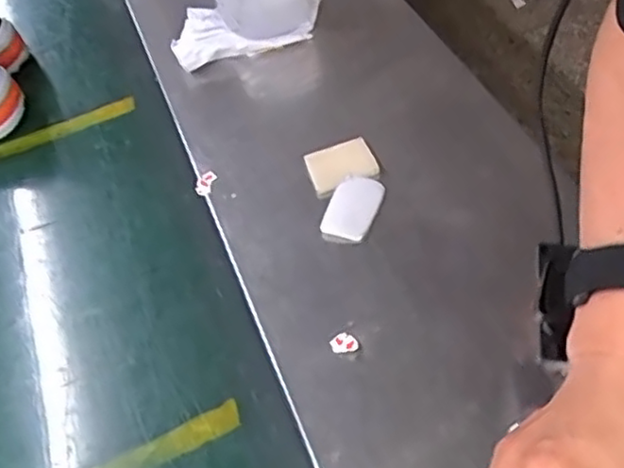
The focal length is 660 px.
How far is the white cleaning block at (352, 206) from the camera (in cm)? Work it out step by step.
Edge pixels: (366, 177), (338, 242)
Real size ≈ 5.6 cm
Size in the image = √((366 − 338)² + (242 − 177)²) = 71 px
Distance from the camera = focal length × real size / size in the image = 660 × 5.6 / 71 = 52.1 cm
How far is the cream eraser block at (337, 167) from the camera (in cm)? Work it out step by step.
Edge pixels: (310, 179), (373, 153)
Real size ≈ 5.7 cm
Size in the image = √((373 − 310)² + (179 − 153)²) = 68 px
Distance from the camera = focal length × real size / size in the image = 660 × 5.7 / 68 = 55.3 cm
